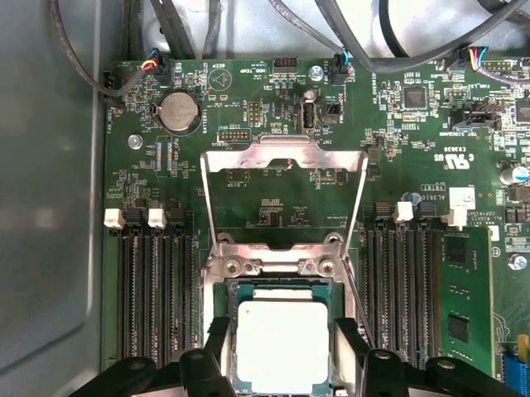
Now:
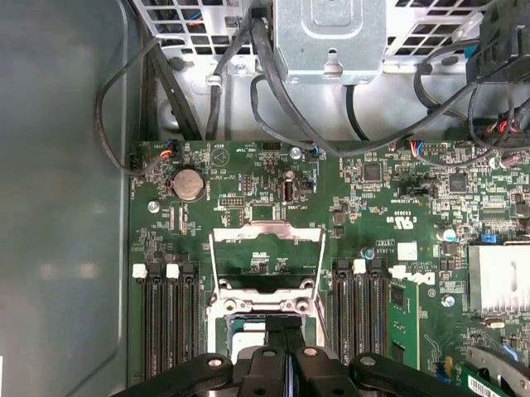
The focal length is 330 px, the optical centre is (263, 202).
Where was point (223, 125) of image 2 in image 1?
[224, 47]
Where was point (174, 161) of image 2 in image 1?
[162, 85]
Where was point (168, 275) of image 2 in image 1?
[151, 224]
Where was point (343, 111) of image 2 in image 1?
[373, 28]
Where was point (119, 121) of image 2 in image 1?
[90, 30]
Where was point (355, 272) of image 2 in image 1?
[399, 219]
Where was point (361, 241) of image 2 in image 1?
[402, 184]
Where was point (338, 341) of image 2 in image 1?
[374, 314]
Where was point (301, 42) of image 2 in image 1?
out of view
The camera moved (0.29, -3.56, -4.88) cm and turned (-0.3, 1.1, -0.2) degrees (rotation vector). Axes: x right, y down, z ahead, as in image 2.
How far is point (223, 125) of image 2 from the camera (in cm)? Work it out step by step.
In image 1: (224, 47)
Lens distortion: small
Corrected for the turn = (224, 47) rotated by (0.3, -1.1, 0.2) degrees = (218, 44)
Shift in y = 44 − 125 = -81 px
Pixels from centre = 44 − 202 = -158 px
Depth = (focal length × move down − pixels from centre × move ahead) / shift = (330 × (-3.56) − (-158) × (-4.88)) / (-81) = (-1174.8 − 771.04) / (-81) = -1945.84 / (-81) = 24.0 cm
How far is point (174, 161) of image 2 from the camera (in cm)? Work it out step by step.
In image 1: (162, 85)
Lens distortion: small
Corrected for the turn = (162, 85) rotated by (0.3, -1.1, 0.2) degrees = (155, 82)
Shift in y = 82 − 161 = -79 px
Pixels from centre = 82 − 202 = -120 px
Depth = (focal length × move down − pixels from centre × move ahead) / shift = (330 × (-3.56) − (-120) × (-4.88)) / (-79) = (-1174.8 − 585.6) / (-79) = -1760.4 / (-79) = 22.3 cm
